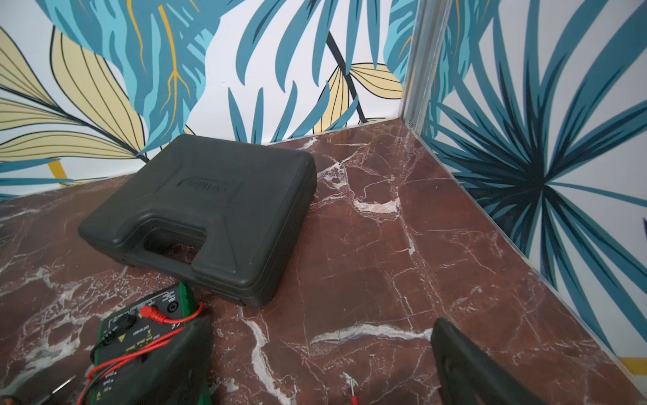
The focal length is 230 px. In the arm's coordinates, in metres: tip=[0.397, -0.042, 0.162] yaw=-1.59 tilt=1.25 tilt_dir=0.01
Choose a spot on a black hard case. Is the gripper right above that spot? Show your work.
Black hard case: at (221, 197)
Going straight down, the gripper lands at: (331, 389)
Gap right in the image ≈ -0.121 m
Gap up in the image ≈ 0.156 m
Image right, in the arm's axes = (cos(yaw), sin(yaw)) = (cos(-1.59), sin(-1.59)) = (-0.019, -1.000)
Image up, in the arm's axes = (-sin(yaw), cos(yaw)) = (1.000, -0.019)
Move = gap right * image right + gap up * image up = -0.121 * (-0.019, -1.000) + 0.156 * (1.000, -0.019) = (0.158, 0.118) m
New position = tip + move = (0.397, -0.042) + (0.158, 0.118) = (0.555, 0.076) m
Distance to move = sqrt(0.158^2 + 0.118^2) = 0.197 m
Lined up (within 0.02 m)? 0.197 >= 0.02, so no
